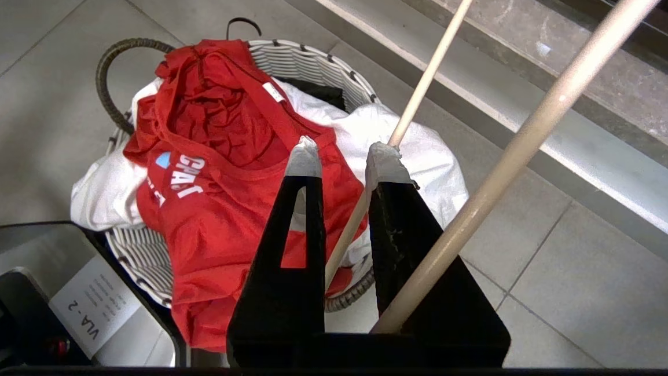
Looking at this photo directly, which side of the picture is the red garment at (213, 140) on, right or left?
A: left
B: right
A
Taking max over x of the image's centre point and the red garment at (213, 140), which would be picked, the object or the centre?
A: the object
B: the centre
B
